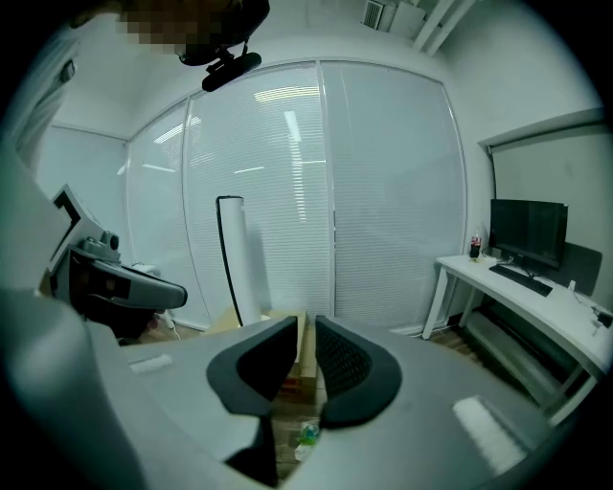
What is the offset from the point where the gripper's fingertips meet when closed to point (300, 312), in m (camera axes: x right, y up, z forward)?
(-0.038, -0.455, 0.944)

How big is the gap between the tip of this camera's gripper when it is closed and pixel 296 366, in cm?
77.3

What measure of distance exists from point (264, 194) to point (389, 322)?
144.1 centimetres

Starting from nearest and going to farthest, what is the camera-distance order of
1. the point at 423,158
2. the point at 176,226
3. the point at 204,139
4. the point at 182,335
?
the point at 423,158 < the point at 204,139 < the point at 176,226 < the point at 182,335

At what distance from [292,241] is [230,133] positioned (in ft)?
3.073

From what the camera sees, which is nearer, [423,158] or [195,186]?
[423,158]

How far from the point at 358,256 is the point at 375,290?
0.322 m

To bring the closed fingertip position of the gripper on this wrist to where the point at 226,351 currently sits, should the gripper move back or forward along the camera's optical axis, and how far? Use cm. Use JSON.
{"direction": "back", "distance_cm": 5.9}

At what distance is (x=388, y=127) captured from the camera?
0.763 meters

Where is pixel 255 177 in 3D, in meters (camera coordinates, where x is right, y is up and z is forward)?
(-0.347, 0.468, 0.903)

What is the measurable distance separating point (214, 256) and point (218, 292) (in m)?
0.330

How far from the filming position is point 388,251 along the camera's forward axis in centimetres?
94.8

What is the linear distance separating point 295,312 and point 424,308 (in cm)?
114.7

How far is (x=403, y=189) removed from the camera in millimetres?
849

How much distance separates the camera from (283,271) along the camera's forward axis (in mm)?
1035

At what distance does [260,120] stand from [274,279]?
117.5cm

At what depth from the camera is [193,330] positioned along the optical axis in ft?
4.002

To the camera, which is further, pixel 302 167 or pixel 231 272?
pixel 302 167

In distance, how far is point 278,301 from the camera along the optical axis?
3.596 ft

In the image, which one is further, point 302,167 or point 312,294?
point 312,294

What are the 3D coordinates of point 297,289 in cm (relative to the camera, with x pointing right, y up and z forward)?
(-6.6, -32.6, 105.9)

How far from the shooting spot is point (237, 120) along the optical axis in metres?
0.810

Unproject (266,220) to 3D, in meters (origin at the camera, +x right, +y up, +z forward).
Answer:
(-0.270, 0.175, 0.965)

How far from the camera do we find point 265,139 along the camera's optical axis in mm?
840

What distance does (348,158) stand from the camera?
841mm

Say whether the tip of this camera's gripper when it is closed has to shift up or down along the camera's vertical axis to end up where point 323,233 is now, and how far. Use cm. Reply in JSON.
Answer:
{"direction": "up", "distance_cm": 13.4}

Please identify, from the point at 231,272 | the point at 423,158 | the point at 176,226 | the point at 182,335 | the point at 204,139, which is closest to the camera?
the point at 231,272
